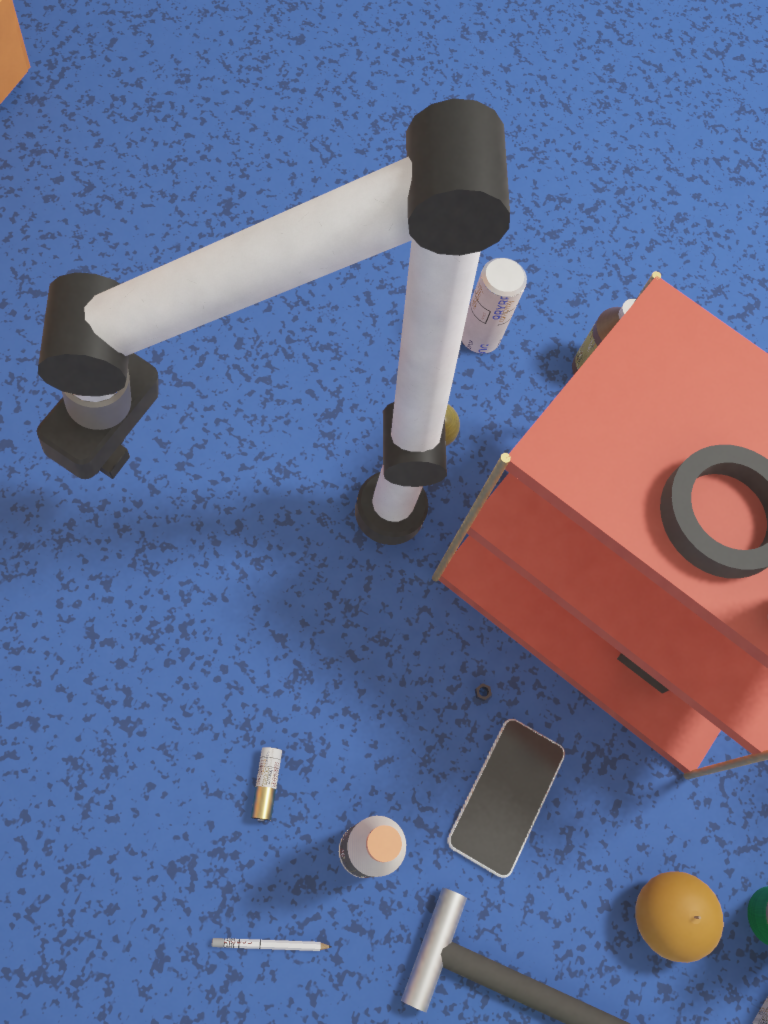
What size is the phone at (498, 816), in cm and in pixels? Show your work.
Real size ≈ 14.9 cm
Edges: (476, 862), (538, 733)
Apparent size = √((538 − 476)² + (862 − 733)²) = 143 px
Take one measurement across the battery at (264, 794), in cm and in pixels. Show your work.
Real size ≈ 7.1 cm
Edges: (260, 820), (272, 748)
Apparent size = √((272 − 260)² + (820 − 748)²) = 73 px
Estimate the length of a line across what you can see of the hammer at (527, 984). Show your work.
Real size ≈ 20.7 cm
Edges: (421, 945), (619, 1018)
Apparent size = √((619 − 421)² + (1018 − 945)²) = 211 px
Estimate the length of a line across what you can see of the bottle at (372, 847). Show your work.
Real size ≈ 5.1 cm
Edges: (372, 816), (372, 876)
Apparent size = 876 − 816 = 60 px
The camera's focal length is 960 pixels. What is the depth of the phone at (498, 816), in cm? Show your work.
Distance from the camera = focal length × real size ÷ apparent size = 960 × 14.9 ÷ 143 = 100.0 cm
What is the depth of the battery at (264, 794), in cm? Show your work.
Distance from the camera = focal length × real size ÷ apparent size = 960 × 7.1 ÷ 73 = 93.4 cm
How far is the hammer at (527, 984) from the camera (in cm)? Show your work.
Distance from the camera = focal length × real size ÷ apparent size = 960 × 20.7 ÷ 211 = 94.2 cm
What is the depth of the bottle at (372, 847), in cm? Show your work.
Distance from the camera = focal length × real size ÷ apparent size = 960 × 5.1 ÷ 60 = 81.6 cm
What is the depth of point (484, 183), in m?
0.56
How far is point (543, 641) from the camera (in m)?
1.07
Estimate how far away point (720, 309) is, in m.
1.29
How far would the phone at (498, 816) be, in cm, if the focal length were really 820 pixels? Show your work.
Distance from the camera = focal length × real size ÷ apparent size = 820 × 14.9 ÷ 143 = 85.4 cm
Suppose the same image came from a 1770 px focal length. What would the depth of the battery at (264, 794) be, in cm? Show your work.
Distance from the camera = focal length × real size ÷ apparent size = 1770 × 7.1 ÷ 73 = 172.2 cm
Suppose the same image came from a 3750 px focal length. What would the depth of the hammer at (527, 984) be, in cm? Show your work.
Distance from the camera = focal length × real size ÷ apparent size = 3750 × 20.7 ÷ 211 = 367.9 cm
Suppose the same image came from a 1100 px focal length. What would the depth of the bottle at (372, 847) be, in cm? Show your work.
Distance from the camera = focal length × real size ÷ apparent size = 1100 × 5.1 ÷ 60 = 93.5 cm
